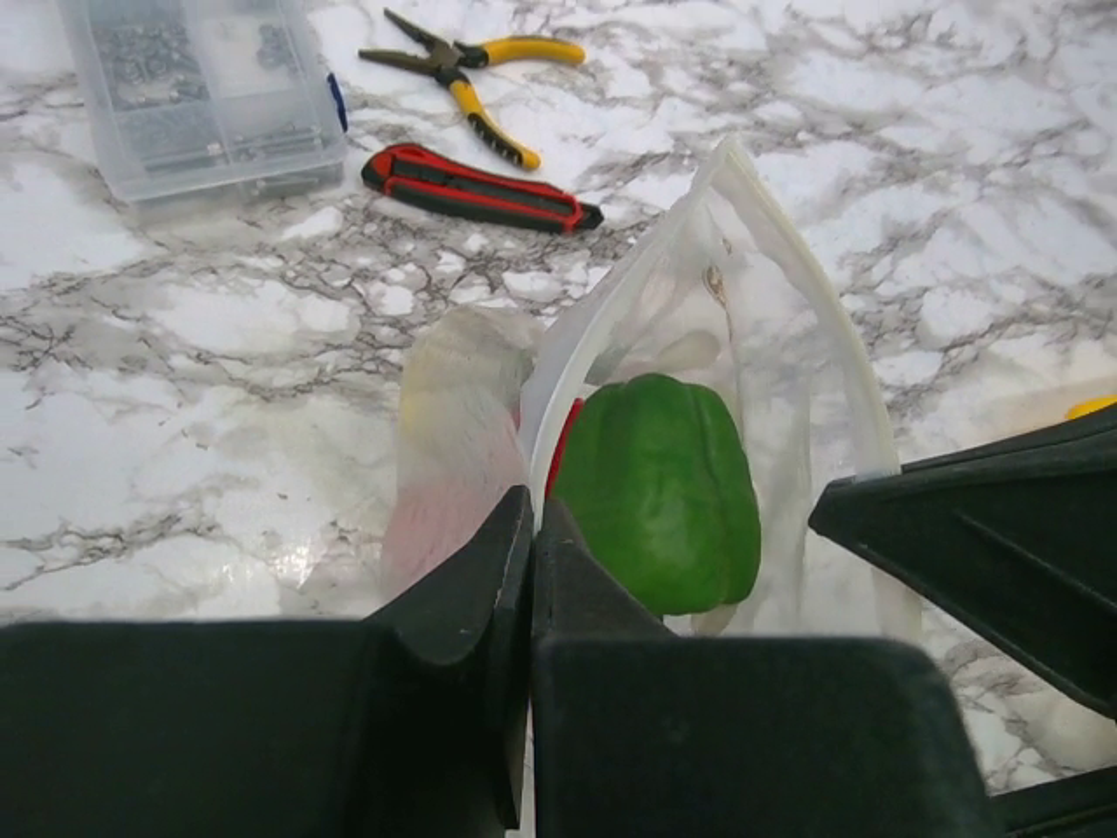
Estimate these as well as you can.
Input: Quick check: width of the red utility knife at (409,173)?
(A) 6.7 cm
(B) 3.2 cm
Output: (B) 3.2 cm
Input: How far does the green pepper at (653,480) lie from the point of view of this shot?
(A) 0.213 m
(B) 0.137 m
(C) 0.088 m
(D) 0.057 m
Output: (A) 0.213 m
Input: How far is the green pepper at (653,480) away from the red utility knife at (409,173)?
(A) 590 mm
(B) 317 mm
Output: (B) 317 mm
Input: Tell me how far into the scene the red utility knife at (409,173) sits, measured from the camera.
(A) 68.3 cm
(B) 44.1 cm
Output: (B) 44.1 cm
